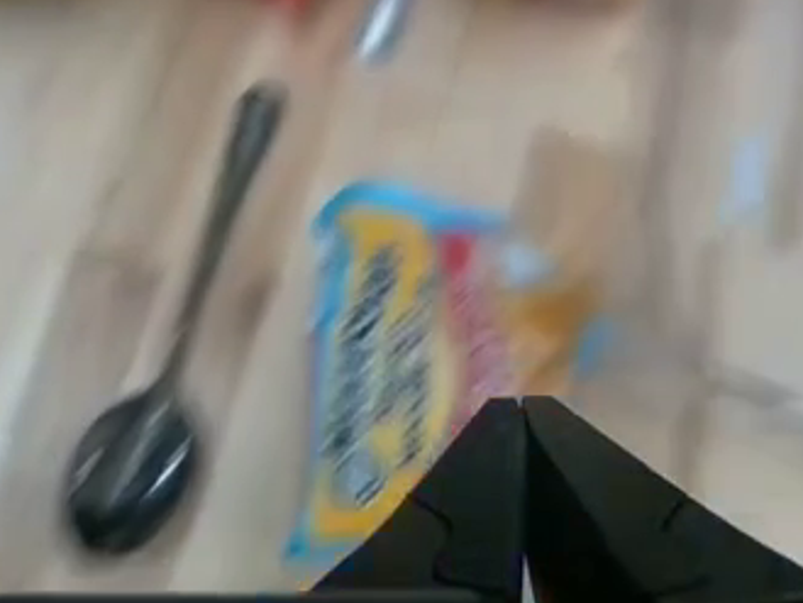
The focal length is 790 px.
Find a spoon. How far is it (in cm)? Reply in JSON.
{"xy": [172, 347], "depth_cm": 31.5}
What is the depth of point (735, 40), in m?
0.402
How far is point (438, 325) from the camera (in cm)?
27.7
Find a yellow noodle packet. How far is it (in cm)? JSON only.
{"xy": [391, 347], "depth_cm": 27.6}
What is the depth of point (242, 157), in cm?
34.2
